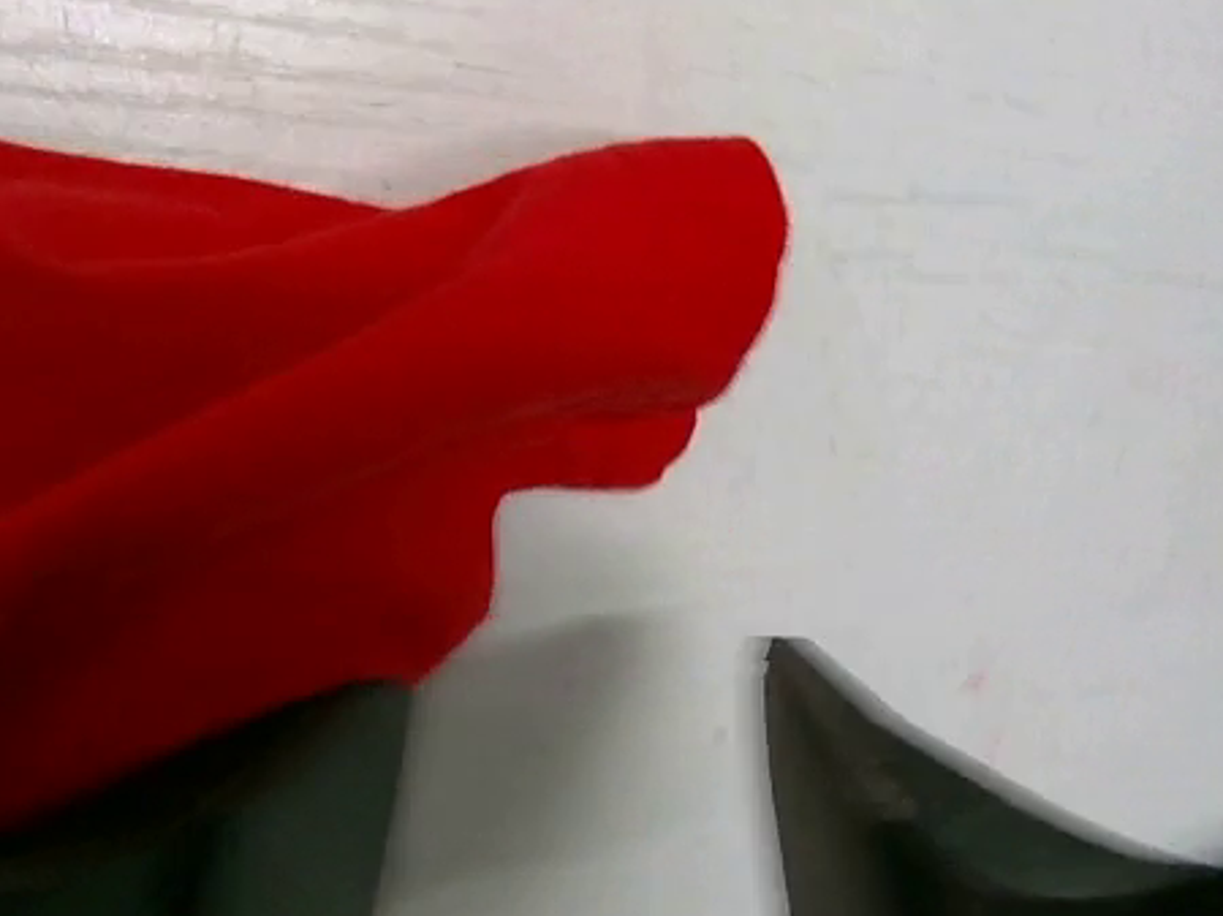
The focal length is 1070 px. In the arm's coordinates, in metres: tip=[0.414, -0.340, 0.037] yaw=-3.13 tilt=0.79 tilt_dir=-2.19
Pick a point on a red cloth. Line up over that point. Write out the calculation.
Red cloth: pixel (148, 452)
Going straight down, the gripper lands at: (515, 612)
Offset right in the picture ≈ -0.054 m
Offset up in the picture ≈ 0.037 m
Picture right, in the arm's axes = (cos(yaw), sin(yaw)) = (cos(-3.13), sin(-3.13)) = (-1.000, -0.012)
Picture up, in the arm's axes = (-sin(yaw), cos(yaw)) = (0.012, -1.000)
Move = offset right × picture right + offset up × picture up = -0.054 × (-1.000, -0.012) + 0.037 × (0.012, -1.000) = (0.054, -0.036) m
Target = tip + move = (0.414, -0.340) + (0.054, -0.036) = (0.468, -0.376) m
Distance to move = √(0.054² + (-0.036)²) = 0.065 m
Already lined up (within 0.02 m)? 0.065 ≥ 0.02, so no
